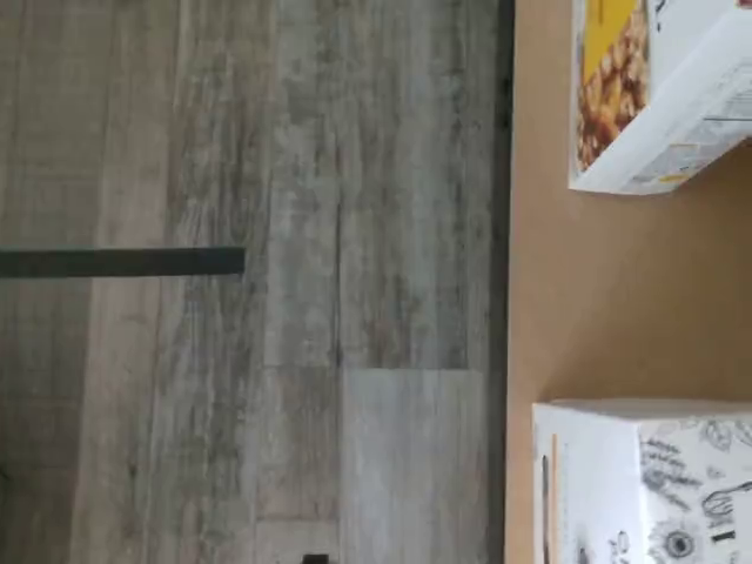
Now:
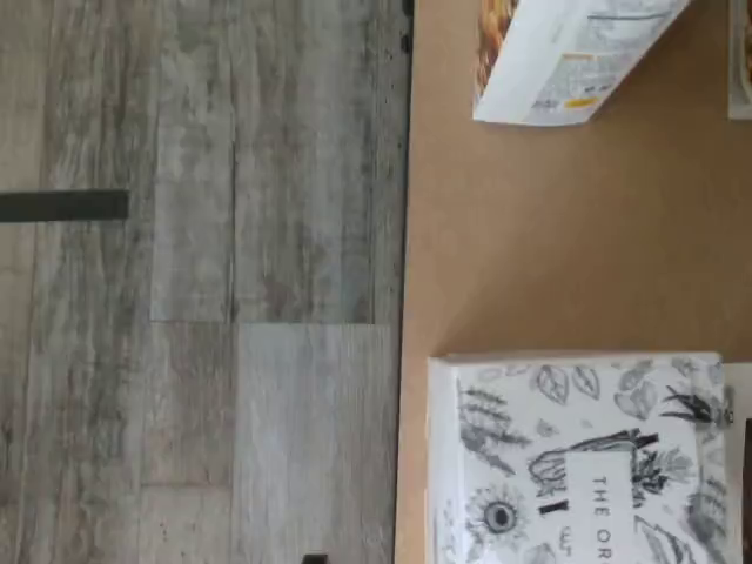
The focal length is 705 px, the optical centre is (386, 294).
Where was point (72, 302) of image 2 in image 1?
[193, 349]
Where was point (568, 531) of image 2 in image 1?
[734, 556]
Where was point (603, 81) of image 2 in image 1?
[698, 162]
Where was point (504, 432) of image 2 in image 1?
[680, 476]
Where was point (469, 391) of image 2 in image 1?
[649, 442]
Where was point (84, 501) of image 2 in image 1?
[203, 532]
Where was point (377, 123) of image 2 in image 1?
[468, 187]
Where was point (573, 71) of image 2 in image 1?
[675, 155]
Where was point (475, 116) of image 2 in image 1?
[572, 186]
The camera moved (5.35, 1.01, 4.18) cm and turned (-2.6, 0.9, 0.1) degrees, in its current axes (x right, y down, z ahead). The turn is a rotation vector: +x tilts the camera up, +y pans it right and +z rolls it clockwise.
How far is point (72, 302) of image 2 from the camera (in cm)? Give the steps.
Same point in image 1: (193, 349)
Lens distortion: small
Corrected for the turn = (193, 349) rotated by (2.6, -0.9, -0.1) degrees = (182, 317)
Disparity in x = 182 - 72 = 110 px
Pixels from centre = 182 - 386 = -204 px
Depth = (focal length × move right - pixels from centre × move ahead) / disparity = (705 × 5.35 - (-204) × 4.18) / 110 = (3771.75 - (-852.72)) / 110 = 4624.47 / 110 = 42.0 cm
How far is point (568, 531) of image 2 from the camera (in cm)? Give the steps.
Same point in image 1: (734, 556)
Lens distortion: small
Corrected for the turn = (734, 556) rotated by (2.6, -0.9, -0.1) degrees = (715, 518)
Disparity in x = 715 - 568 = 147 px
Pixels from centre = 715 - 386 = 329 px
Depth = (focal length × move right - pixels from centre × move ahead) / disparity = (705 × 5.35 - 329 × 4.18) / 147 = (3771.75 - 1375.22) / 147 = 2396.53 / 147 = 16.3 cm
